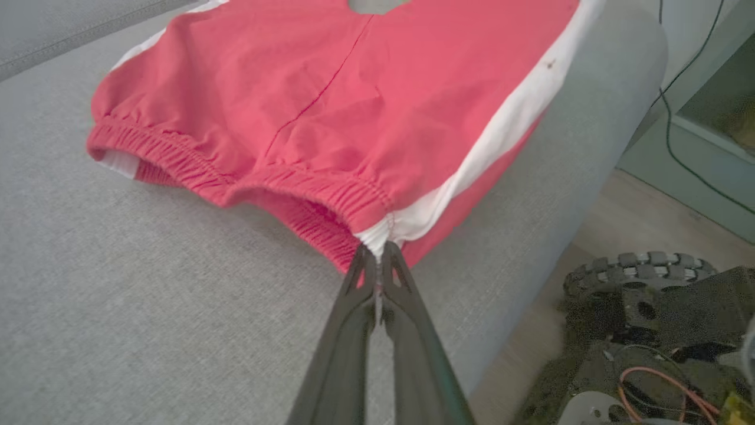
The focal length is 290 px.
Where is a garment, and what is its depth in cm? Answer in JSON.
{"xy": [334, 115], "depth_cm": 17.1}
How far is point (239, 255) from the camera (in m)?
0.163
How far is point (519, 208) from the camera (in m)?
0.212
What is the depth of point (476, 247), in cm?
19.2
